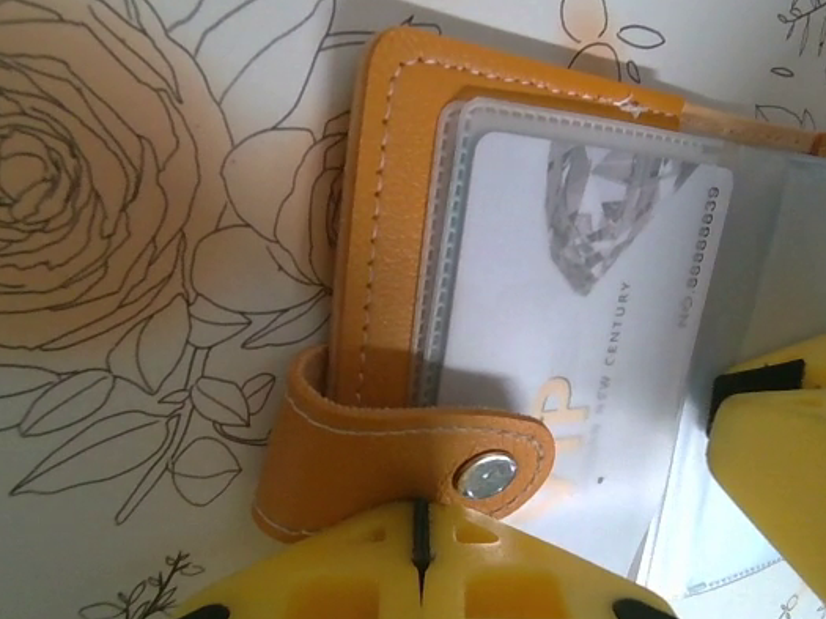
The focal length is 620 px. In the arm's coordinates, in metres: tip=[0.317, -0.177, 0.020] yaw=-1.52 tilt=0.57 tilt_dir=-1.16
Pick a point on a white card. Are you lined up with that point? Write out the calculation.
White card: at (592, 292)
Where the gripper would land: (396, 511)
Gap right in the picture ≈ 0.031 m
Gap up in the picture ≈ 0.034 m
Picture right, in the arm's axes = (cos(yaw), sin(yaw)) = (cos(-1.52), sin(-1.52)) = (0.051, -0.999)
Picture up, in the arm's axes = (-sin(yaw), cos(yaw)) = (0.999, 0.051)
Move = gap right · picture right + gap up · picture up = 0.031 · (0.051, -0.999) + 0.034 · (0.999, 0.051) = (0.036, -0.029) m
Target = tip + move = (0.317, -0.177) + (0.036, -0.029) = (0.353, -0.206) m
Length of the move = √(0.036² + (-0.029)²) = 0.046 m
Lined up (within 0.02 m)? 0.046 ≥ 0.02, so no
